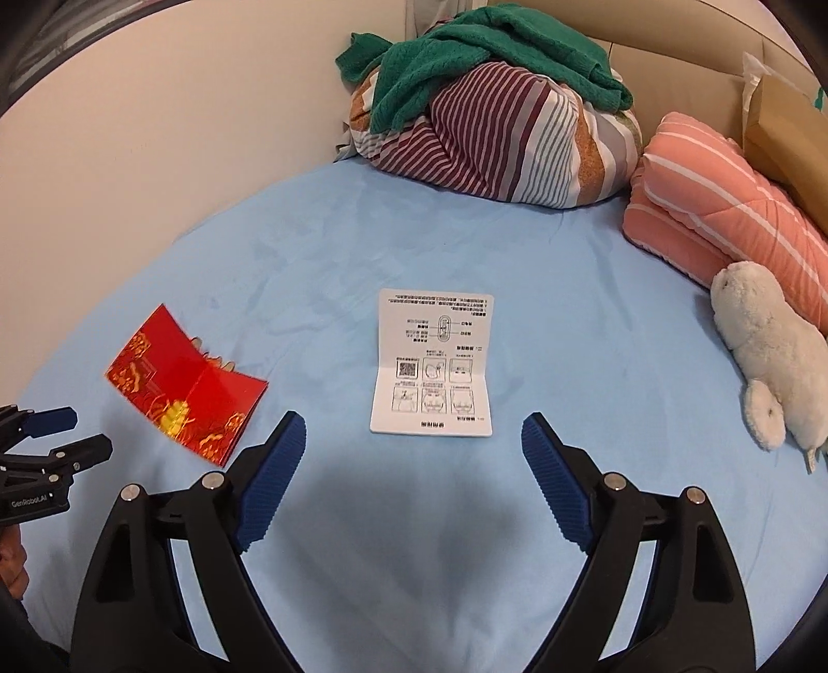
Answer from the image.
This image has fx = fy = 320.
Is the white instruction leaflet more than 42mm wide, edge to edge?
yes
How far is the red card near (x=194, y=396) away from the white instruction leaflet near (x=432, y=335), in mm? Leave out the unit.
230
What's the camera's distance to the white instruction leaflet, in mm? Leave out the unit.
251
